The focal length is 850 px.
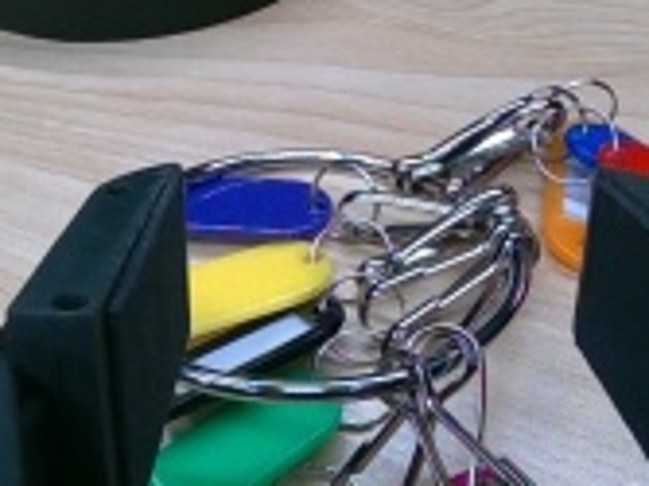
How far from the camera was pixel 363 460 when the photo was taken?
14.4cm

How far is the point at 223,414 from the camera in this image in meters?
0.153

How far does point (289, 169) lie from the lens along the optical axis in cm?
20.4

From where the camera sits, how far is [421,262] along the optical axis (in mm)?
175

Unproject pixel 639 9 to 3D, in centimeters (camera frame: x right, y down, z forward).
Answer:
(9.1, -6.8, 24.2)

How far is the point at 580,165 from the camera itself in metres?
0.186

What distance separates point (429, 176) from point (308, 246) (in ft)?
0.103

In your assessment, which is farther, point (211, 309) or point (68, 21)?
point (68, 21)

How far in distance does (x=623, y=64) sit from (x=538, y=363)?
102 millimetres

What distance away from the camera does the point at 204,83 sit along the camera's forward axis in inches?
9.06

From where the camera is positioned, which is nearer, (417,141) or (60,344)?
(60,344)

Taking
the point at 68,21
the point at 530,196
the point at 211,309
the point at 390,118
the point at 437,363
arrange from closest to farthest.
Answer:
the point at 437,363 < the point at 211,309 < the point at 530,196 < the point at 390,118 < the point at 68,21

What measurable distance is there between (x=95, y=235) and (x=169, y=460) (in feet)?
0.241

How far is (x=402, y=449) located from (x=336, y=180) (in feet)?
0.240

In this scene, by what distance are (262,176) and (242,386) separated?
79 millimetres

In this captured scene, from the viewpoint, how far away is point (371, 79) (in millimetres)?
228

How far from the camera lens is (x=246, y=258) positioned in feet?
0.590

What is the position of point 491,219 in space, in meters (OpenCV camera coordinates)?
(0.034, -0.005, 0.173)

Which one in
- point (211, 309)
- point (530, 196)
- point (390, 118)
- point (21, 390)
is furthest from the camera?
point (390, 118)

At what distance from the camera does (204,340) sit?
0.550 ft

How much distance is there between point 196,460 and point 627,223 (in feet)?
0.286

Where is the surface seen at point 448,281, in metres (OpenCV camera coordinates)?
(0.025, 0.008, 0.173)

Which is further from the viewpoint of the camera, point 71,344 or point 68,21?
point 68,21
